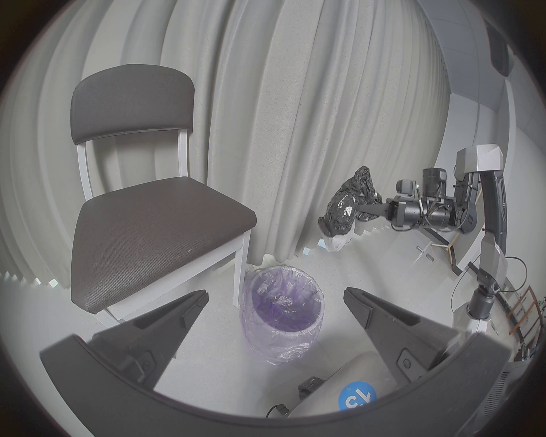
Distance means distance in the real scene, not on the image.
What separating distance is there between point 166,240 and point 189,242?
0.038 m

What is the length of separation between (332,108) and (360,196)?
385mm

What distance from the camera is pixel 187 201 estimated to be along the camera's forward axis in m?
0.331

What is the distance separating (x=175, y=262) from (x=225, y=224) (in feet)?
0.380

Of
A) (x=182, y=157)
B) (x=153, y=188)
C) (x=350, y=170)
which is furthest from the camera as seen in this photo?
(x=350, y=170)

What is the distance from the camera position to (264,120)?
43.6 cm

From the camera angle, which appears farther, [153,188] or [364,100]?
[364,100]

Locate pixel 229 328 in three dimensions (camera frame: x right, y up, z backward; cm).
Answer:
(-15.9, -41.5, -46.8)

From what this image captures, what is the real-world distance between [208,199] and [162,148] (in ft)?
1.102

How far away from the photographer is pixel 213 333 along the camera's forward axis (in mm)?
435

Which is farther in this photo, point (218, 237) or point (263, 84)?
point (263, 84)

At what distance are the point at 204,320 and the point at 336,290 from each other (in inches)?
26.13

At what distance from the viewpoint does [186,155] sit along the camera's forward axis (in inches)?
18.67

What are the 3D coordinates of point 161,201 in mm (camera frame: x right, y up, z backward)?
(-269, 44, -306)

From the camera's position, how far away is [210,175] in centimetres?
42.9

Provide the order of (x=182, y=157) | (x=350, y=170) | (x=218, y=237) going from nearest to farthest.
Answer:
(x=218, y=237), (x=182, y=157), (x=350, y=170)

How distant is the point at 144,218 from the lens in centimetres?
23.6

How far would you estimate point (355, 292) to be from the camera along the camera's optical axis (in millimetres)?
76

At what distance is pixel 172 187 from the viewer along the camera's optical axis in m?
0.388

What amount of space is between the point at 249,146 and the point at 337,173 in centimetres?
46.6

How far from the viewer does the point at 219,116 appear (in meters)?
0.338

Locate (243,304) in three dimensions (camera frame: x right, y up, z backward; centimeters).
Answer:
(-7.8, -23.5, -36.6)
